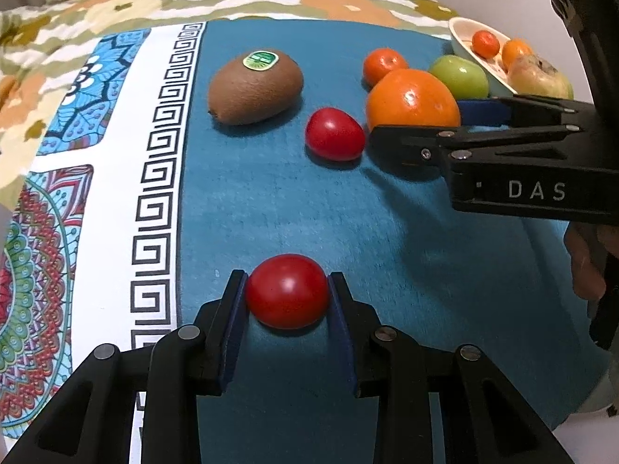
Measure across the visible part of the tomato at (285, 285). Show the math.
Physical span: about 3.0 cm
Edge pixels: (281, 254), (292, 329)
Span in pixels = sqrt((292 - 281)^2 + (329 - 254)^2) = 76 px
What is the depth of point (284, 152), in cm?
17.0
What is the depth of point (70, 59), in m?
0.536
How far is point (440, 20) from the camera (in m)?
0.697
